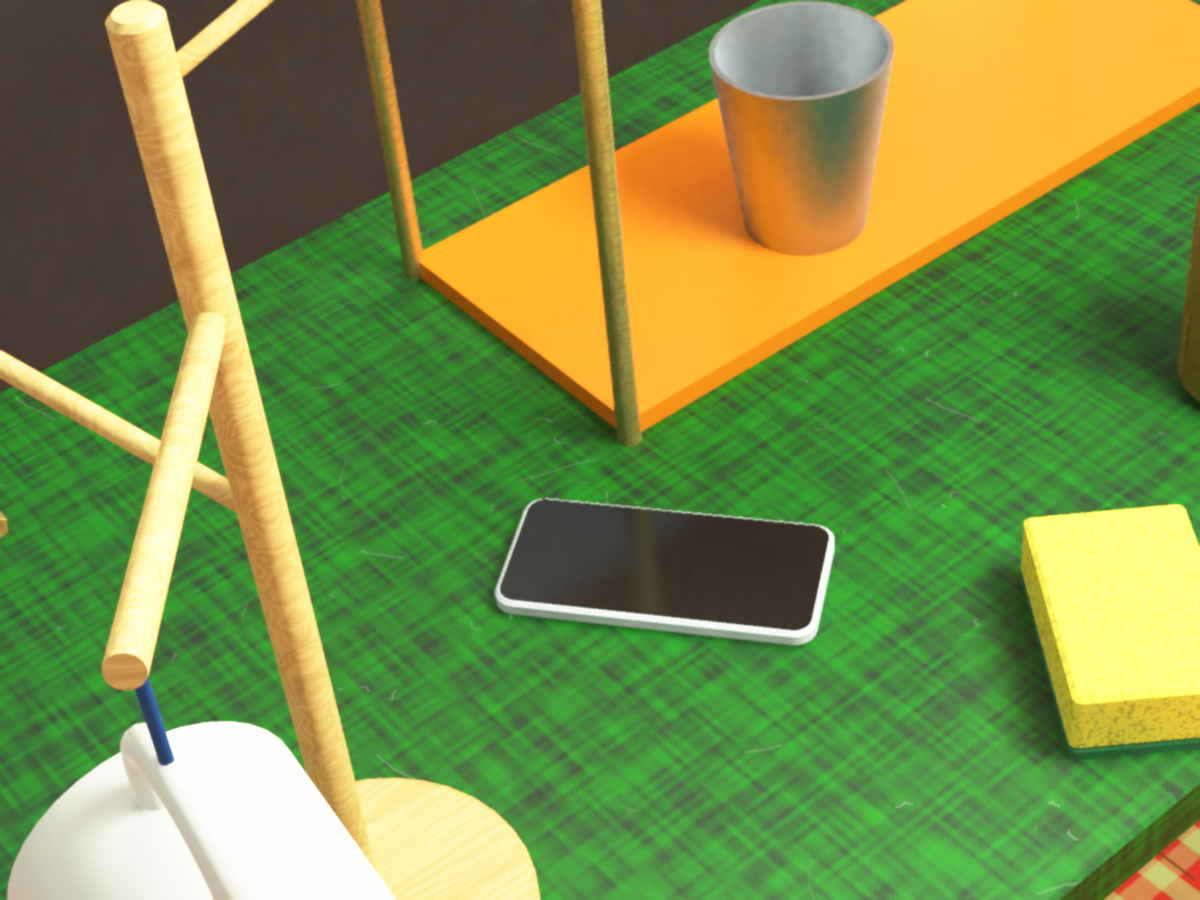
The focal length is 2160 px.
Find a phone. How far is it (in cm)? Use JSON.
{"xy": [668, 571], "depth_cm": 94.4}
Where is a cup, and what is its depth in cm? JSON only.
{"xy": [803, 139], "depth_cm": 104.0}
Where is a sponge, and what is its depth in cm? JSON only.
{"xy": [1118, 627], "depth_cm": 86.0}
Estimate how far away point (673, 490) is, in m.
0.994
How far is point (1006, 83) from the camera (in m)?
1.201
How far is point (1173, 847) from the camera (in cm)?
189.2
